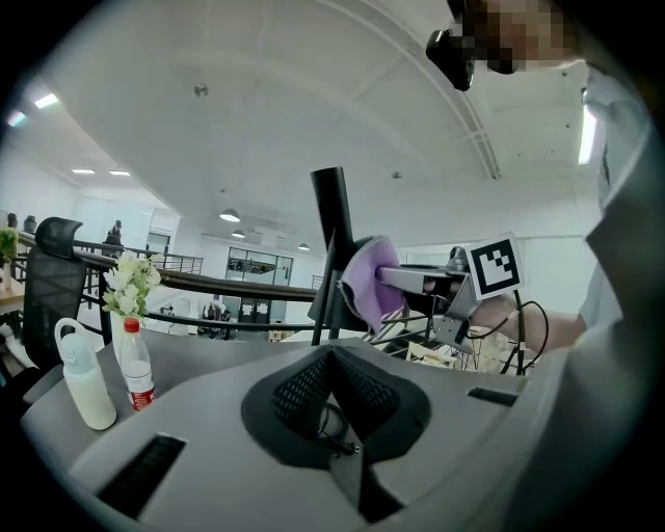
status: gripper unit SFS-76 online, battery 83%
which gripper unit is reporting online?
SFS-76

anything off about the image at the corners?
Yes, the corners are blacked out by the round fisheye-style view.

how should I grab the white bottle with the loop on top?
Gently around the body, keeping it upright.

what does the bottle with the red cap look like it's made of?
It looks like clear plastic.

Work out which of the lamp @ (330, 224) and the spot at pixel (224, 136) is closer to the camera.
The lamp @ (330, 224).

